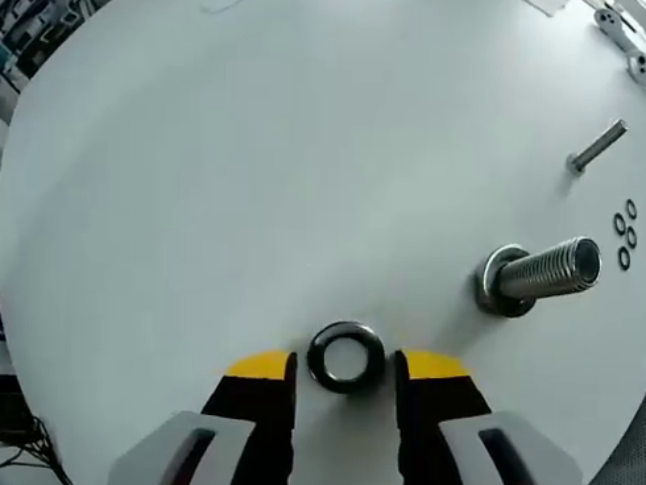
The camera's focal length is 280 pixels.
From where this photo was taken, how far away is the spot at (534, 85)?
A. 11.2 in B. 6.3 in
B.
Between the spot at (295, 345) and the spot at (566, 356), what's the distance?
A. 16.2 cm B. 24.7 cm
A.
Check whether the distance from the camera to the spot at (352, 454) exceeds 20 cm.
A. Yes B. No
B.
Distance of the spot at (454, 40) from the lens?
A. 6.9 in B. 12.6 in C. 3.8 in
A.
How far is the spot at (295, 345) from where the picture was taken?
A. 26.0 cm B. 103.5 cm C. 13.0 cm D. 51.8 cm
C.
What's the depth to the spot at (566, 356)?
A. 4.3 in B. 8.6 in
A.
